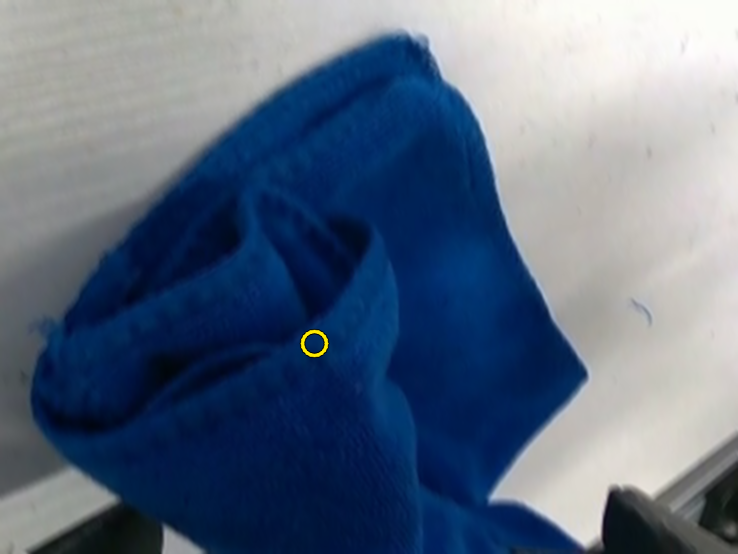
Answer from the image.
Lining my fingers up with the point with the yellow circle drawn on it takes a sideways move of 9 mm to the left.
